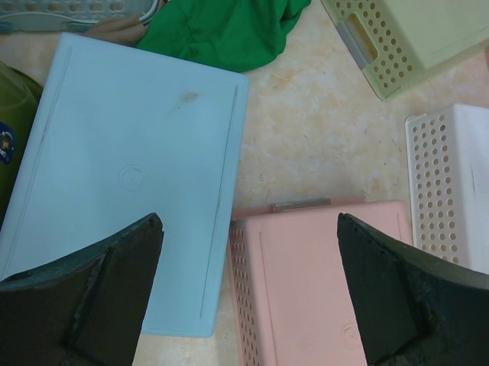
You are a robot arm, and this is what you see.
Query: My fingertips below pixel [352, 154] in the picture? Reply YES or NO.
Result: YES
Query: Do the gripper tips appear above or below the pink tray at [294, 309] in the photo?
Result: above
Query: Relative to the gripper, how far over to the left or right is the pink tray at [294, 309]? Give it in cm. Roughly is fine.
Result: 4 cm to the right
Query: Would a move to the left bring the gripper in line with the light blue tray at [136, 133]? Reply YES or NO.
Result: YES
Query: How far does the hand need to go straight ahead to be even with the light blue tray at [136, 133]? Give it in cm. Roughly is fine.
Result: 14 cm
